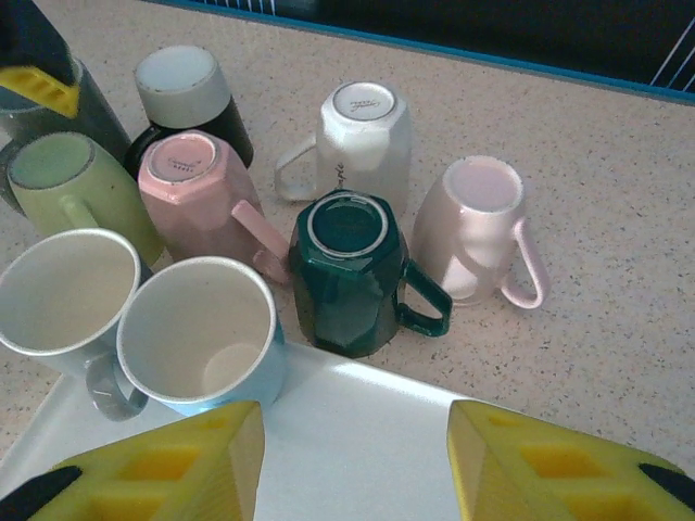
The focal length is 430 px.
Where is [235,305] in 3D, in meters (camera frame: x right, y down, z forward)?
(-0.073, 0.026, 0.272)

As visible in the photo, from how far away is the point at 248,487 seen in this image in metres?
0.08

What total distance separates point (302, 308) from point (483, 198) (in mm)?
140

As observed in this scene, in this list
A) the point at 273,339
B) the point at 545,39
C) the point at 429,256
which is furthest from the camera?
the point at 545,39

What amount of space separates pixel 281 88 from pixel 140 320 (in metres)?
0.35

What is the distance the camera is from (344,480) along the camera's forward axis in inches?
10.82

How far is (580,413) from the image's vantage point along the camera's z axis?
0.979ft

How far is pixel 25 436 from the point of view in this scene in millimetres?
284

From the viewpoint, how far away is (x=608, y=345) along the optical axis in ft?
1.06

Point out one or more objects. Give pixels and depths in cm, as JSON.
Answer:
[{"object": "flat white plastic tray", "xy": [369, 434], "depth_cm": 29.0}]

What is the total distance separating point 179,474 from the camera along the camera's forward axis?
0.235 feet

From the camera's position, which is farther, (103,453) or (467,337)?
(467,337)

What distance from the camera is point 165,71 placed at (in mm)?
345

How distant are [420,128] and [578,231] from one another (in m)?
0.19

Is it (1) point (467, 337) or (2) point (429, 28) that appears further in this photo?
(2) point (429, 28)

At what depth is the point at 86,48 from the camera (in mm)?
542

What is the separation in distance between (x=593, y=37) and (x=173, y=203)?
1.679ft

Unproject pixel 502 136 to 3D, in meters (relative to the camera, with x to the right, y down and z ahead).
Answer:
(0.162, -0.137, 0.449)
